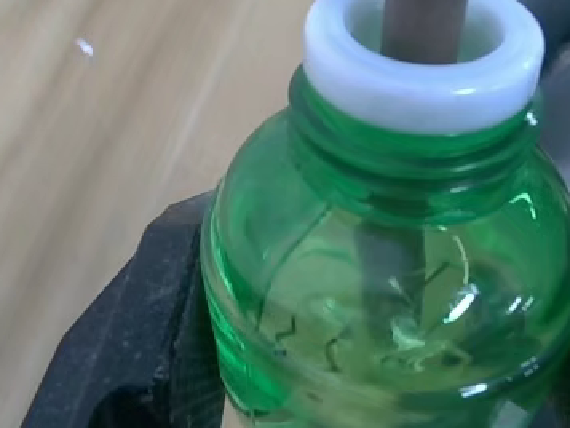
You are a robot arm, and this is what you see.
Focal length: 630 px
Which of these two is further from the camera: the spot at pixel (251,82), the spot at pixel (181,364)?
The spot at pixel (251,82)
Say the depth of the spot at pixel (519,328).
Approx. 65 millimetres
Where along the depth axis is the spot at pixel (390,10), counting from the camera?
Approx. 60 millimetres
